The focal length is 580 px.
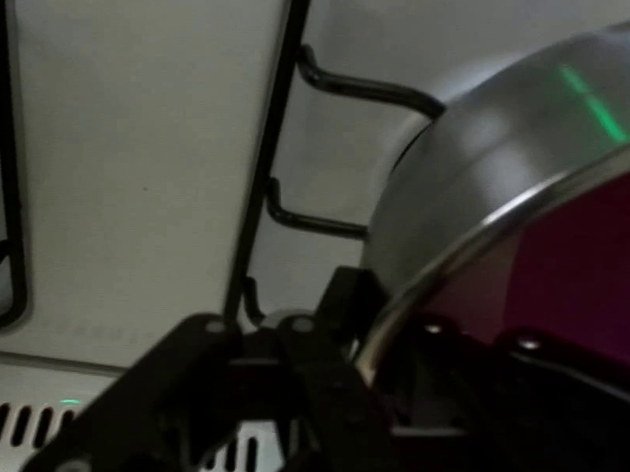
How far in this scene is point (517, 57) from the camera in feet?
0.817

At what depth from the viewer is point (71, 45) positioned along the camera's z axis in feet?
0.697

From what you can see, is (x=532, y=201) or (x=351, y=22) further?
(x=351, y=22)

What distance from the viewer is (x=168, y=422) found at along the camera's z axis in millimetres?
95

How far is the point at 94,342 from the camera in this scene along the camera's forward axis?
30.2 cm

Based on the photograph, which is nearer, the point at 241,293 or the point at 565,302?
the point at 565,302

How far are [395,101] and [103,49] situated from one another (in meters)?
0.112

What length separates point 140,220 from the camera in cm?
26.0

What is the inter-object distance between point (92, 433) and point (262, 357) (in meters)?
0.037

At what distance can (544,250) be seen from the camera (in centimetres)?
17.7

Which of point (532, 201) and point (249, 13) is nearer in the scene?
point (532, 201)

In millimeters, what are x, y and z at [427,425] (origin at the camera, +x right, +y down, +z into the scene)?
(22, 37, 115)

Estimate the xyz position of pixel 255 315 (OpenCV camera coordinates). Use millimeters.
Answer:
(-30, 40, 286)

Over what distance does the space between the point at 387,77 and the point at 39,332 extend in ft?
0.720

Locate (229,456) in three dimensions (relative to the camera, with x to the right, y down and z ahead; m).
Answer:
(-0.018, 0.045, 0.117)

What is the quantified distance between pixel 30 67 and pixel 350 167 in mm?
141

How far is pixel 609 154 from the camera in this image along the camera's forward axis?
108 millimetres

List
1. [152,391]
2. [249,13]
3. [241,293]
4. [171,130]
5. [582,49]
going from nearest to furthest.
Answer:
[152,391], [582,49], [249,13], [171,130], [241,293]

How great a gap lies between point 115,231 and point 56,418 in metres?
0.108

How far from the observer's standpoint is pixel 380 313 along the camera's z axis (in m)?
0.138

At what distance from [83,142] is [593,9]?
21.1 centimetres

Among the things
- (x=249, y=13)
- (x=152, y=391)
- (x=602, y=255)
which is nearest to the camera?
(x=152, y=391)

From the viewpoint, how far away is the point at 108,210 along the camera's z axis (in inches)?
10.08
